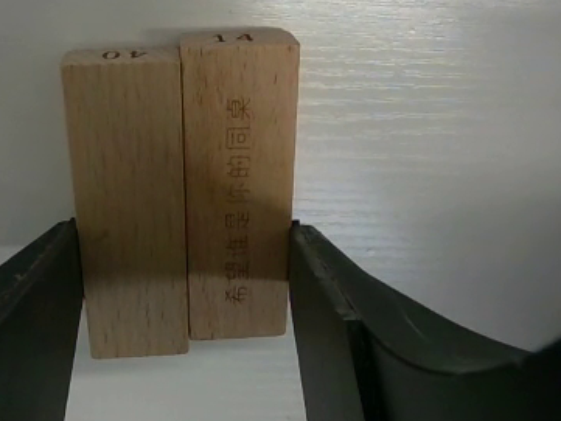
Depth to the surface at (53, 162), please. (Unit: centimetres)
13.9 centimetres.
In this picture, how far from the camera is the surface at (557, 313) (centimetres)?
19.6 centimetres.
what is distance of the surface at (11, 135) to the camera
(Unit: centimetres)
13.4 centimetres.
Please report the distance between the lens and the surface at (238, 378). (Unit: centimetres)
18.1 centimetres.
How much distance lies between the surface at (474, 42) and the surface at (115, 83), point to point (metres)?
0.086 metres.
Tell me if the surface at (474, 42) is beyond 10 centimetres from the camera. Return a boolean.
True
